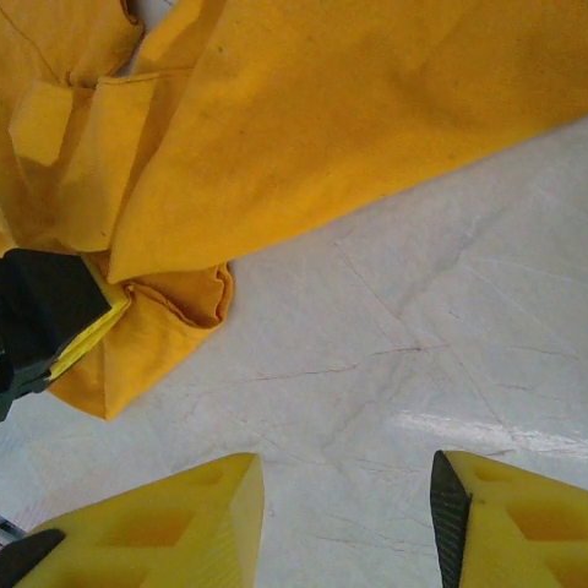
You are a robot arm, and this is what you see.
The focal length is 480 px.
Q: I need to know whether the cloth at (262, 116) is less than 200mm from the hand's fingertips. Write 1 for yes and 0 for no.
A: 1
